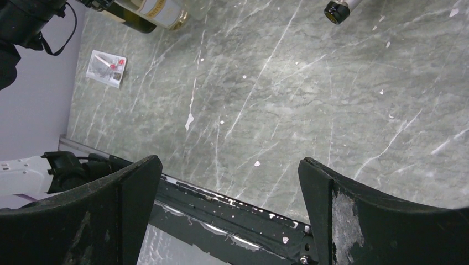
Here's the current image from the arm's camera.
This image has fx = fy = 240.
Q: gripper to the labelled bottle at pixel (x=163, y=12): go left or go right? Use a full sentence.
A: Compared with the jaws, the labelled bottle at pixel (x=163, y=12) is off to the left.
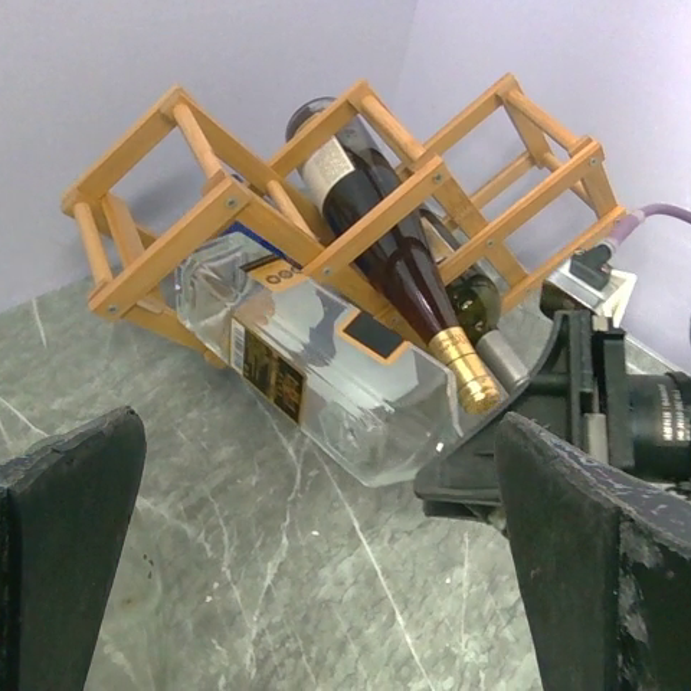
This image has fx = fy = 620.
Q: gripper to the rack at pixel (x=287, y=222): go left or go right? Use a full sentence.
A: Compared with the jaws, the rack at pixel (x=287, y=222) is off to the left.
